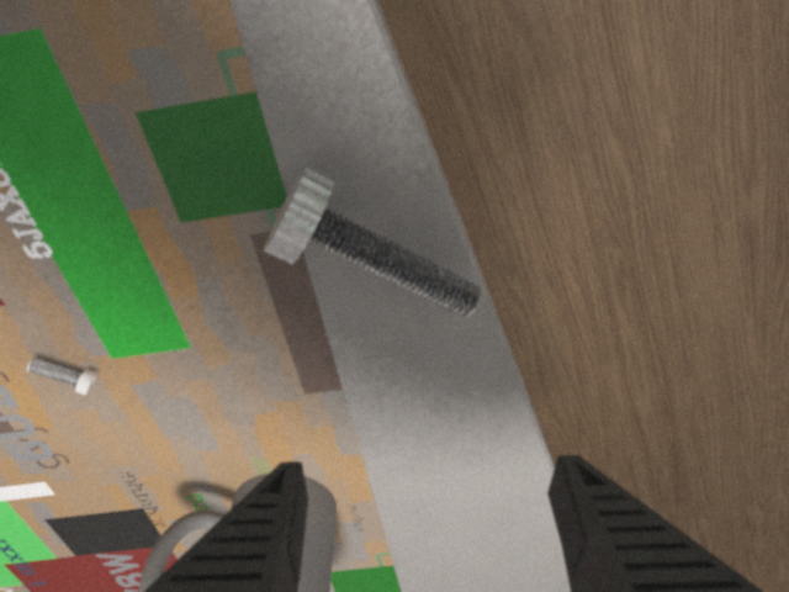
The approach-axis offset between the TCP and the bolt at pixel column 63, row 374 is 12 cm.
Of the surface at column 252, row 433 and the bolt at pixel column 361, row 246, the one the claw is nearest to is the bolt at pixel column 361, row 246.
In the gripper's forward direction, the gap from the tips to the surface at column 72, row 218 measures 13 cm.
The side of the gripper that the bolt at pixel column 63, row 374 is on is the left.
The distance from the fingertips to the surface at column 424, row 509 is 24 cm.
